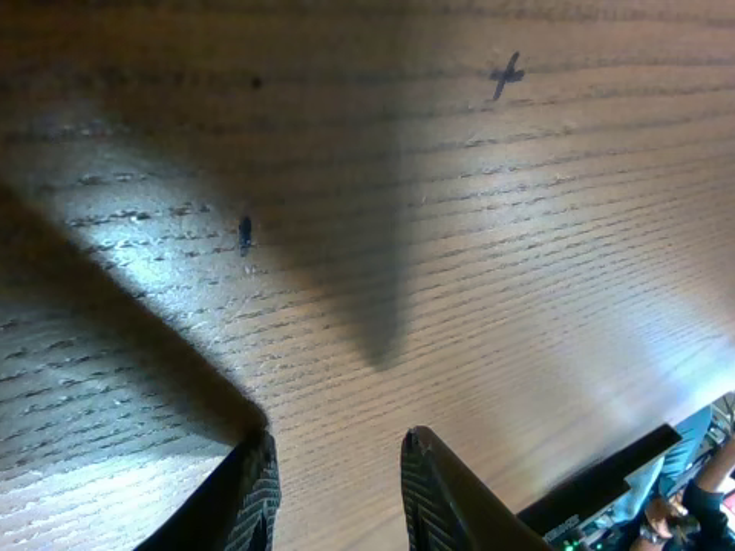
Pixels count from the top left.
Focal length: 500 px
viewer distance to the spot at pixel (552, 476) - 35 centimetres.
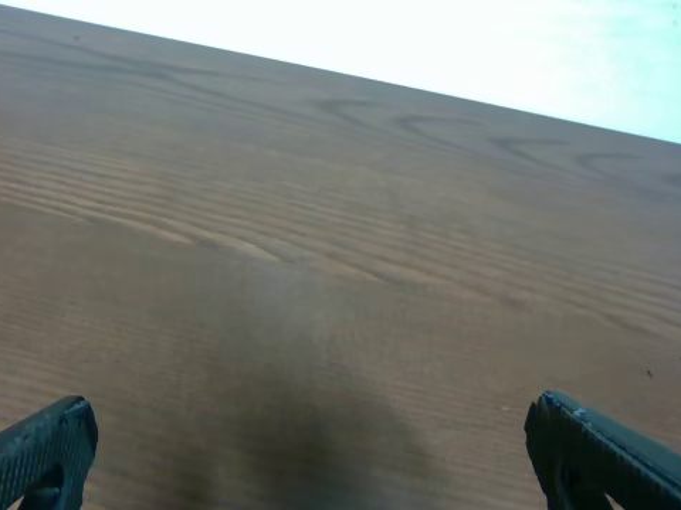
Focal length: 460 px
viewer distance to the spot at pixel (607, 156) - 55 centimetres.
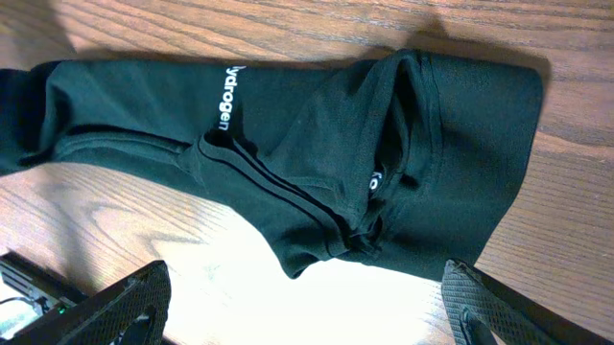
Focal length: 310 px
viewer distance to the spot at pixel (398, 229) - 25 centimetres.
